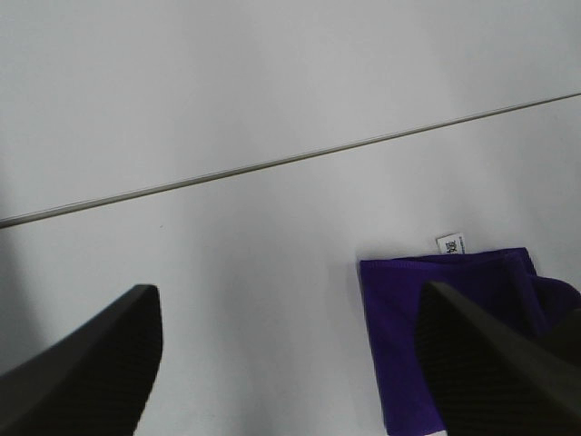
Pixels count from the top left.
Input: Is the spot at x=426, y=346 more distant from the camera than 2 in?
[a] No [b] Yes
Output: [b]
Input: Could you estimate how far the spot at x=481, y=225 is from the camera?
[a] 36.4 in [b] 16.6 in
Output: [b]
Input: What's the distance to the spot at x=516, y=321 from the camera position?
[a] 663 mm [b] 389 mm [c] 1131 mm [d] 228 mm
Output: [b]
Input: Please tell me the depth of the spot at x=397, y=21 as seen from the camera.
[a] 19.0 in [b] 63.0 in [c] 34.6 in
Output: [a]
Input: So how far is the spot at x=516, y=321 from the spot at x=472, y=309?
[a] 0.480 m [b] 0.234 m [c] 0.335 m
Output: [c]
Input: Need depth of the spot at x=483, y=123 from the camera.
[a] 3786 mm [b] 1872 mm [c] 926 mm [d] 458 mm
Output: [d]
